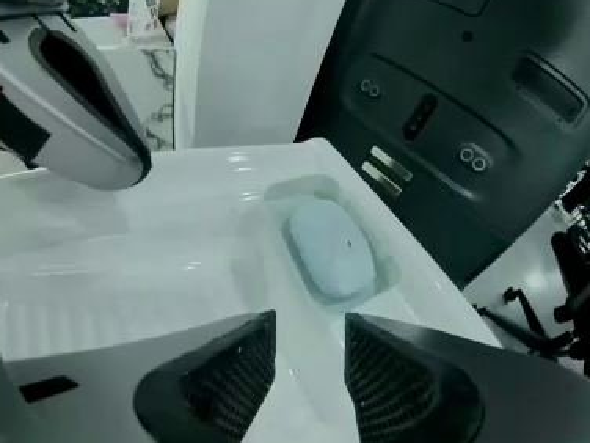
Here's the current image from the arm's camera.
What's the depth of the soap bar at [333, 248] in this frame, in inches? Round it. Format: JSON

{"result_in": 7}

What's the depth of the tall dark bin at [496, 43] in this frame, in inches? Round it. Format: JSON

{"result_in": 10}

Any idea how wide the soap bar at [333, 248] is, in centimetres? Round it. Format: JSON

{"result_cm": 6}

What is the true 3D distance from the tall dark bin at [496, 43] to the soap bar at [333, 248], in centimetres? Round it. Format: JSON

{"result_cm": 38}

